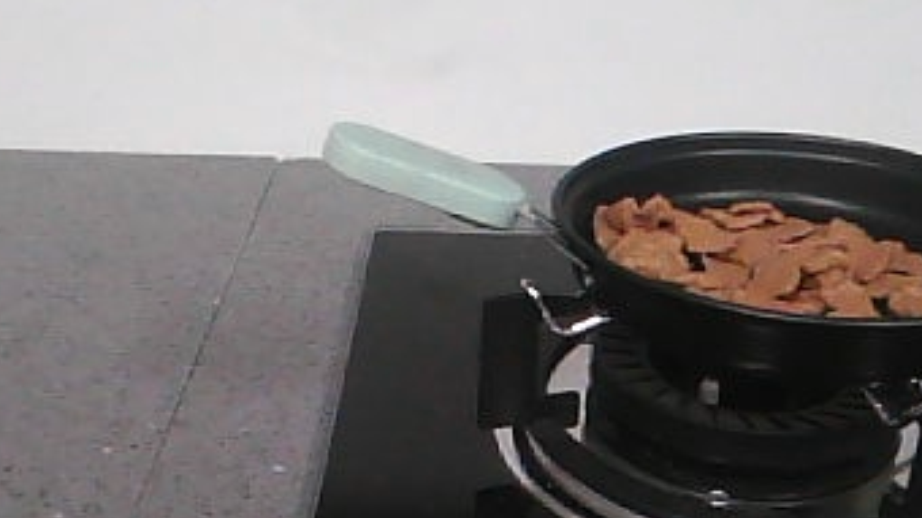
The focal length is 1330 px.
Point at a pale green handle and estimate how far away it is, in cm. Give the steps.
Pixel: (364, 153)
Endpoints: (327, 143), (523, 208)
Apparent span = √((523 − 327)² + (208 − 143)²) = 206 px
True span ≈ 6.3 cm
Depth = focal length × true span / apparent span = 1330 × 6.3 / 206 = 40.7 cm
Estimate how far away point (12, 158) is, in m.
0.710
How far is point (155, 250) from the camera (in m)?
0.618
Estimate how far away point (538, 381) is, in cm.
45.1
